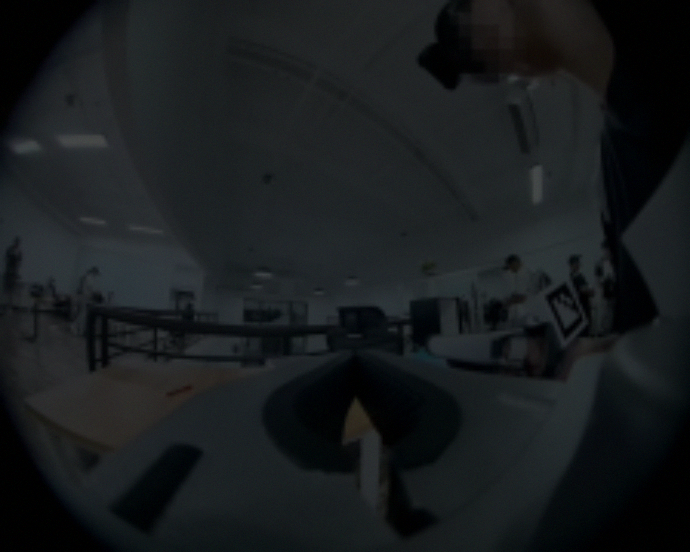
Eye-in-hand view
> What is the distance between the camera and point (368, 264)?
Somewhere near 6.2 m.
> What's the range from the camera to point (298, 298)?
6.6 m from the camera.
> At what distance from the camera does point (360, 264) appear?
Around 6.3 m.
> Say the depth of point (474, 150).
It's roughly 1.9 m from the lens.
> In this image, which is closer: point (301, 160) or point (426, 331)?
Point (426, 331).
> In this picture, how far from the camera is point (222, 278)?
Looks like 5.5 m.
